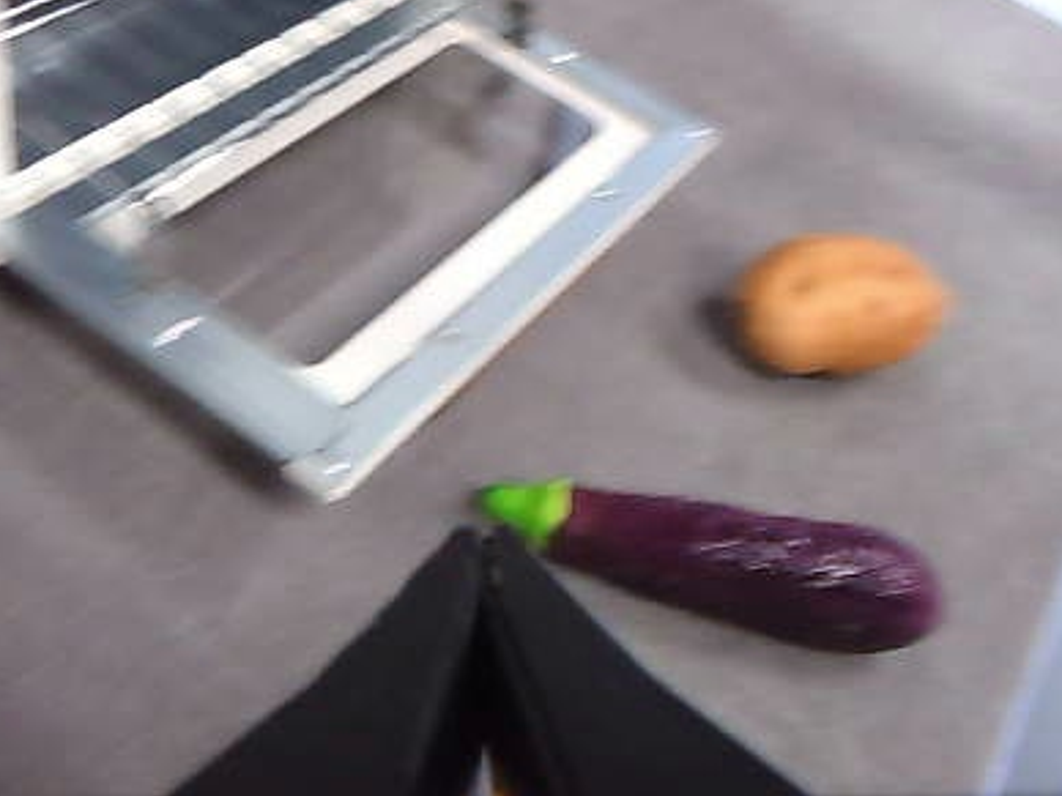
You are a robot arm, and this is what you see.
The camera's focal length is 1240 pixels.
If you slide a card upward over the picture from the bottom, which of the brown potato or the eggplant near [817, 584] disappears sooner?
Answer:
the eggplant
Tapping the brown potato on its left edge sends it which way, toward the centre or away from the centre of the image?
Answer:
away from the centre
